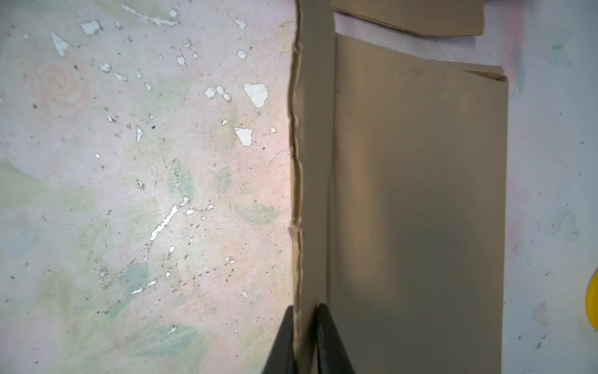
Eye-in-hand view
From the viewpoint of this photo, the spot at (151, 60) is 17cm away.
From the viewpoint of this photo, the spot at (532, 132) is 24cm away.
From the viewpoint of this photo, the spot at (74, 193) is 16cm away.
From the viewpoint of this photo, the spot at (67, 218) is 16cm away.
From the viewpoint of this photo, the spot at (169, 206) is 17cm away.
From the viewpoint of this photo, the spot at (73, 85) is 16cm away.
